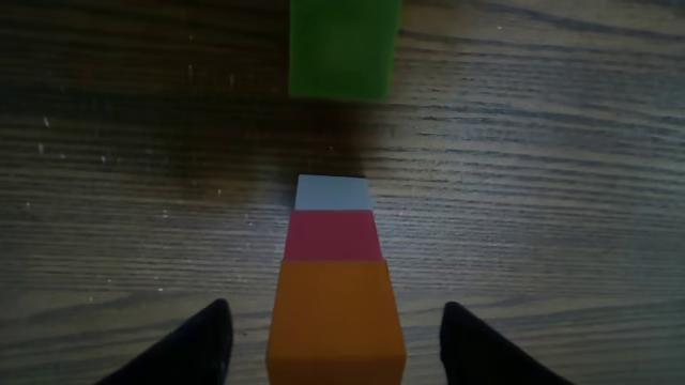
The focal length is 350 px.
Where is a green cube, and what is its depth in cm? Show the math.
Pixel: (343, 48)
Edges: (289, 48), (393, 51)
Size in pixels = √((393 − 289)² + (51 − 48)²) = 104 px
Real size ≈ 2.5 cm
Distance = focal length × real size / size in pixels = 350 × 2.5 / 104 = 8.4 cm
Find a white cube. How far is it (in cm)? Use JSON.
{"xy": [333, 193], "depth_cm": 12.0}
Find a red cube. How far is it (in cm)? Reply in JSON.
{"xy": [333, 235], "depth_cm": 9.4}
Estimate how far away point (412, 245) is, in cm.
14.8
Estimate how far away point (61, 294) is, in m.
0.154
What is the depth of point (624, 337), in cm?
18.5
